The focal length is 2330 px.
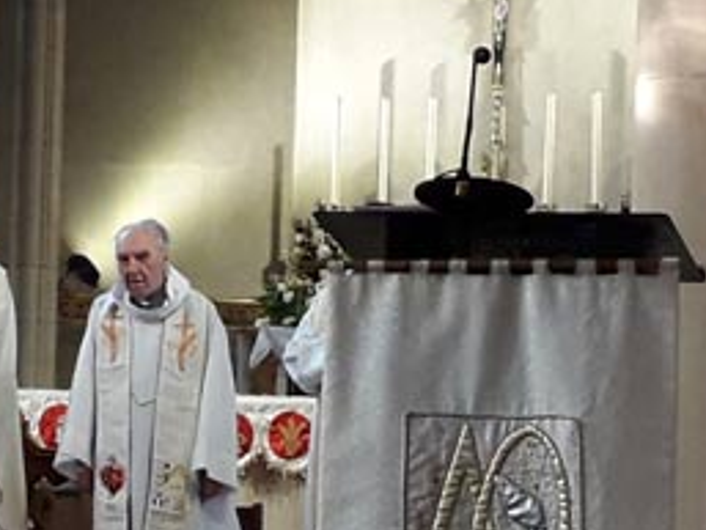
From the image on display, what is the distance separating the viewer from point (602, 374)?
3.08 m

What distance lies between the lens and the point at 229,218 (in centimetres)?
1469

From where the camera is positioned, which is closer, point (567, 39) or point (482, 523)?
point (482, 523)

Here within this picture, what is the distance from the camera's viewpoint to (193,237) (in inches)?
581

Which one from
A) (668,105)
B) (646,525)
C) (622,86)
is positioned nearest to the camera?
(646,525)

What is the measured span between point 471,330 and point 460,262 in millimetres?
96

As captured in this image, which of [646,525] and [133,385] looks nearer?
[646,525]

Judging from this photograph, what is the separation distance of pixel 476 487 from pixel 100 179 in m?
12.2

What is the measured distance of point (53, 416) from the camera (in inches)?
394

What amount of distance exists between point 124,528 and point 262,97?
6.78m

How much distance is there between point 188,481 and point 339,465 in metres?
5.28

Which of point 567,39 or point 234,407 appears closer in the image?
point 234,407

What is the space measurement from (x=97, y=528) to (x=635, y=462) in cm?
557

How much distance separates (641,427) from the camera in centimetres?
307

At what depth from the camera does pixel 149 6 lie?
1519cm

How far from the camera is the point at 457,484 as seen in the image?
10.2ft

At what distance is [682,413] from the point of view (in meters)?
4.23

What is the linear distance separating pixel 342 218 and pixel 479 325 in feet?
0.77

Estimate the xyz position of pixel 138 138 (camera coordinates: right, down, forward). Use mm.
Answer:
(-1390, -821, 15092)

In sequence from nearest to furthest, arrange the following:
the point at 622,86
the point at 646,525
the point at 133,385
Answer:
the point at 646,525
the point at 133,385
the point at 622,86

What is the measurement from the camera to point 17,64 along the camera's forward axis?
1450cm

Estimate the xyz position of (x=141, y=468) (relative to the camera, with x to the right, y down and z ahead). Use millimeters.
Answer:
(-770, 741, 8436)

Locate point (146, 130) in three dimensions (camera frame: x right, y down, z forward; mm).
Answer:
(-1334, -873, 15074)
